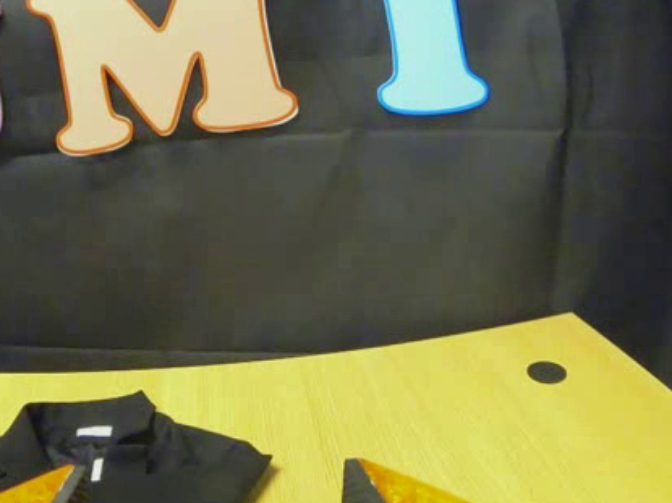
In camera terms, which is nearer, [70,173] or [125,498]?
[125,498]

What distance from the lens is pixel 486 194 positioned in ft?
2.525

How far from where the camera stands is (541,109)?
0.742 meters

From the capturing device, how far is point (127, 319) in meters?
0.765

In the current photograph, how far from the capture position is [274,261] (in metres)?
0.767

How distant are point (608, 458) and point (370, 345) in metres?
0.430

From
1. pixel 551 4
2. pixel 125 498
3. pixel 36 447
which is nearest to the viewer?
pixel 125 498

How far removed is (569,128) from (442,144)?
0.698 feet

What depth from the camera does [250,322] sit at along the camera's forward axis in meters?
0.784

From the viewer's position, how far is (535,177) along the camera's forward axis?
76.8 cm

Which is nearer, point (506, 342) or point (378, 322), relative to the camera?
point (506, 342)

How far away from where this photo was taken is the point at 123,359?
30.66 inches

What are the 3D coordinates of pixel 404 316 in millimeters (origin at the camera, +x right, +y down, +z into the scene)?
(106, 107, 800)

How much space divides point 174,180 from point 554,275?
607 millimetres

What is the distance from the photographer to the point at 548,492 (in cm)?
41.5

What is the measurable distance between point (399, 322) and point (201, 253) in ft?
1.042

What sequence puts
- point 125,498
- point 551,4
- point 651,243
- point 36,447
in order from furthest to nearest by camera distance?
point 651,243
point 551,4
point 36,447
point 125,498

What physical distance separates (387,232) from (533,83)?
0.343m

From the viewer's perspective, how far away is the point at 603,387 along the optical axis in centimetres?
57.6

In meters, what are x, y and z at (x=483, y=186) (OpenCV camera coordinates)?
(0.221, -0.108, 0.767)

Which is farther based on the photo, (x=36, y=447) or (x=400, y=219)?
(x=400, y=219)

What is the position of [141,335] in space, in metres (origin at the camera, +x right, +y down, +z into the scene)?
(-0.295, 0.147, 0.774)

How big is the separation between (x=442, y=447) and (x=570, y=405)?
0.176 meters
